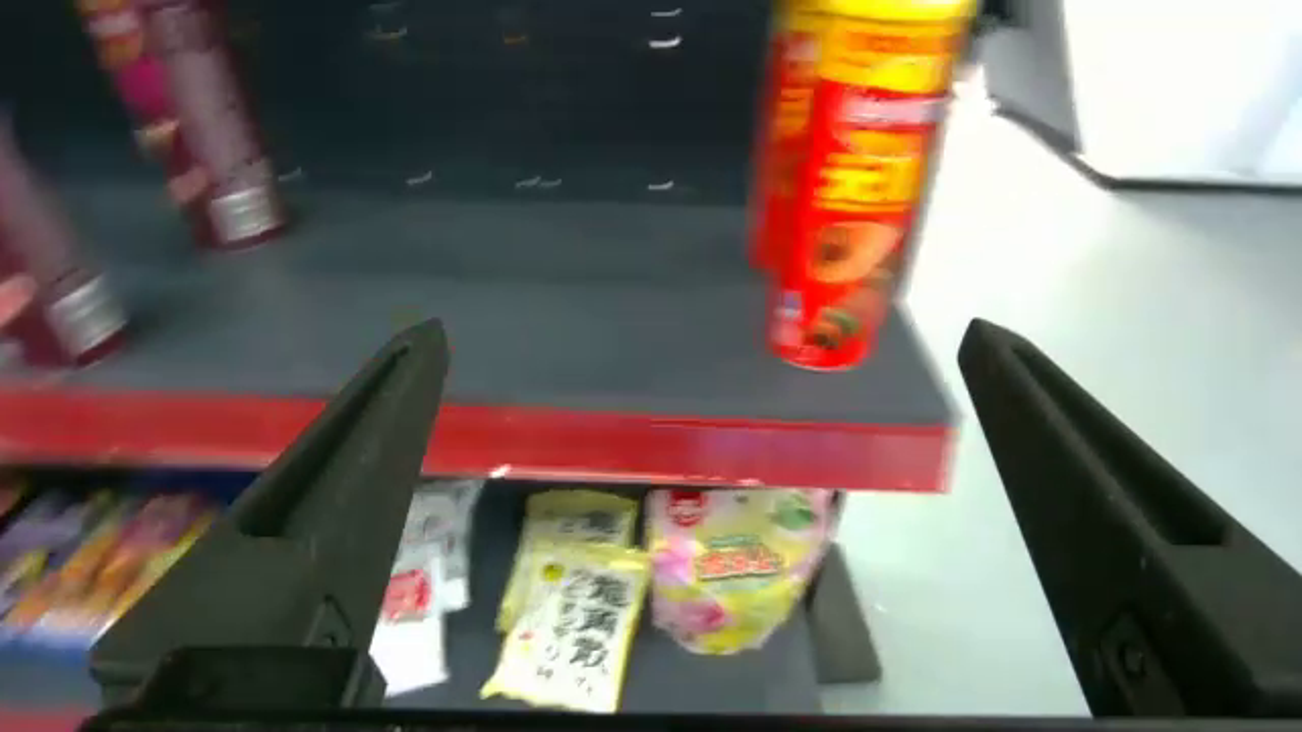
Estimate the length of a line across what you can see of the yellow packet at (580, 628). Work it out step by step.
Real size ~ 12.4 cm
Edges: (521, 614), (632, 641)
Size in pixels = sqrt((632 - 521)**2 + (641 - 614)**2) = 114 px
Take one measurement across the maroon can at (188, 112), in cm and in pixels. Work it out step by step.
Real size ~ 7.6 cm
Edges: (140, 134), (240, 90)
Size in pixels = sqrt((240 - 140)**2 + (134 - 90)**2) = 109 px
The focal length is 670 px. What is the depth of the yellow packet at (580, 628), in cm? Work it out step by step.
Distance = focal length * real size / size in pixels = 670 * 12.4 / 114 = 72.9 cm
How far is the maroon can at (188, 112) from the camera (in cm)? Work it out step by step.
Distance = focal length * real size / size in pixels = 670 * 7.6 / 109 = 46.7 cm
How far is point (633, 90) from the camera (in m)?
0.58
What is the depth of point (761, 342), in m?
0.45
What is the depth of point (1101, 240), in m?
2.53
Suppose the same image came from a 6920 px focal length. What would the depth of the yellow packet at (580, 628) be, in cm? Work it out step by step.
Distance = focal length * real size / size in pixels = 6920 * 12.4 / 114 = 752.7 cm
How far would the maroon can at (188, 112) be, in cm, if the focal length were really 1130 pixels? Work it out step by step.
Distance = focal length * real size / size in pixels = 1130 * 7.6 / 109 = 78.8 cm
